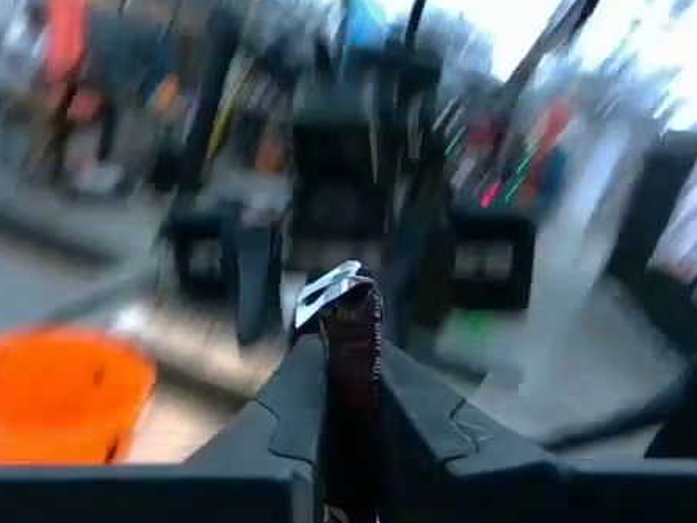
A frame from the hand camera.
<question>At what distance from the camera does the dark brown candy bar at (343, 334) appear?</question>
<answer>0.3 ft</answer>
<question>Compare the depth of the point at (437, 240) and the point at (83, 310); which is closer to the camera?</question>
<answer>the point at (437, 240)</answer>
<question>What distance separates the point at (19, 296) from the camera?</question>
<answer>8.0 ft</answer>
